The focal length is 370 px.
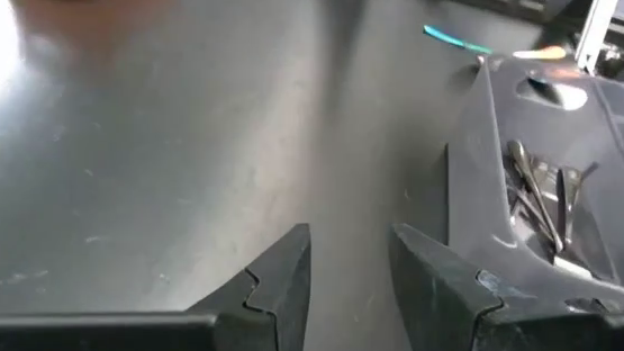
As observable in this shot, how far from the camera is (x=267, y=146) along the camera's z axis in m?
0.301

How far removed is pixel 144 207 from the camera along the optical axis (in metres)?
0.244

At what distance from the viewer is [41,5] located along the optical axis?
1.264 feet

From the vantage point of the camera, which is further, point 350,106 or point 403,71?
point 403,71

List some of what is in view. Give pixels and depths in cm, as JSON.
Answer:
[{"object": "teal handle", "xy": [455, 42], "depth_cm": 48.5}]

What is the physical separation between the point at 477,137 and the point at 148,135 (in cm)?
24.5

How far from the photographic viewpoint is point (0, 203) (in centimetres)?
23.0

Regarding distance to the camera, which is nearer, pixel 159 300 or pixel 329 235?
pixel 159 300

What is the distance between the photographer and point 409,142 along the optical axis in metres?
0.335

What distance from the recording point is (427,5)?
55.7 cm

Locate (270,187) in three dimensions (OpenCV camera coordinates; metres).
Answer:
(-0.031, 0.009, 0.274)

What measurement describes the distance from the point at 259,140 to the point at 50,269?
16.6 centimetres

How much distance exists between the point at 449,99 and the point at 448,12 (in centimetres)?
23.5

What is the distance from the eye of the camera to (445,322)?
70 millimetres

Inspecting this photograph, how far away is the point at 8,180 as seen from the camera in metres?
0.242

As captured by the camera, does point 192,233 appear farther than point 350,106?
No

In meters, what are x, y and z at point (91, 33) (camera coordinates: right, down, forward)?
(-0.223, -0.144, 0.369)

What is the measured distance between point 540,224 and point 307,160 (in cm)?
18.6
